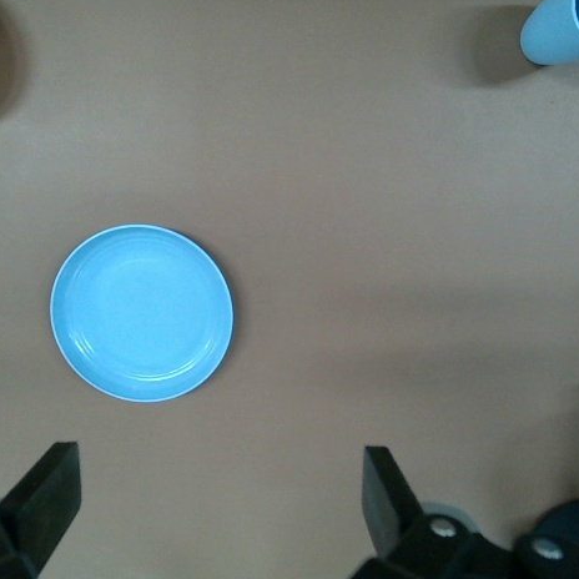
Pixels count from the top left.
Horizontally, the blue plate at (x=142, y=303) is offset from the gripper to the left.
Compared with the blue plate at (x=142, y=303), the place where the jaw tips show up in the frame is lower.
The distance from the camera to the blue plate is 540mm.
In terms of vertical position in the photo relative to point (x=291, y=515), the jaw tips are further up.
